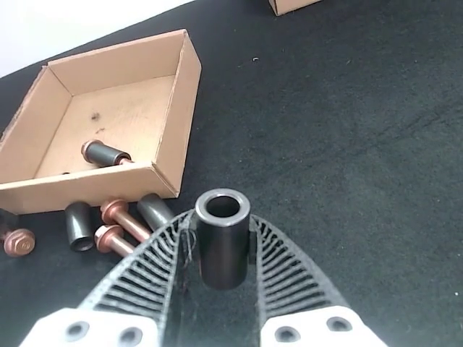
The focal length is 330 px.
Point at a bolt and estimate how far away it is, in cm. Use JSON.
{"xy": [108, 235], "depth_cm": 22.0}
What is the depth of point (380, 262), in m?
0.176
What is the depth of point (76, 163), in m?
0.291
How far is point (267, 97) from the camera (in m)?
0.275
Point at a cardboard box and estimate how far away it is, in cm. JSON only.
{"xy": [126, 95], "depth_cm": 33.1}
